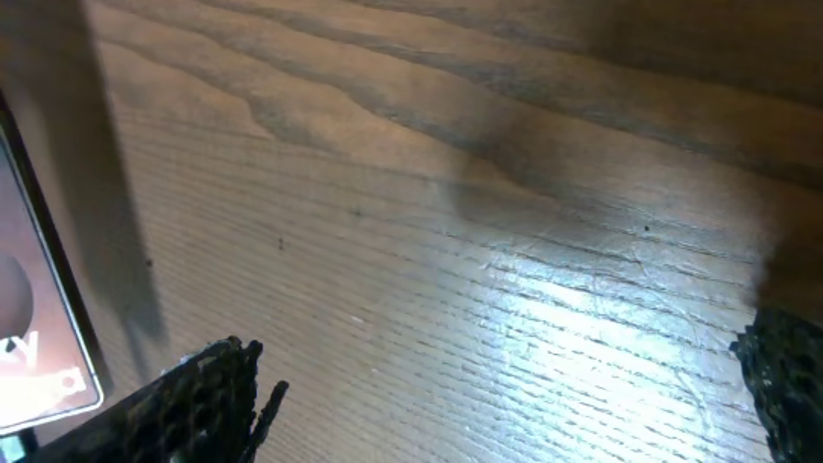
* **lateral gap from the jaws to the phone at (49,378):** left 18.1 centimetres
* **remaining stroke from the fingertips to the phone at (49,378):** 8.0 centimetres
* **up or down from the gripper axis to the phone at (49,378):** down
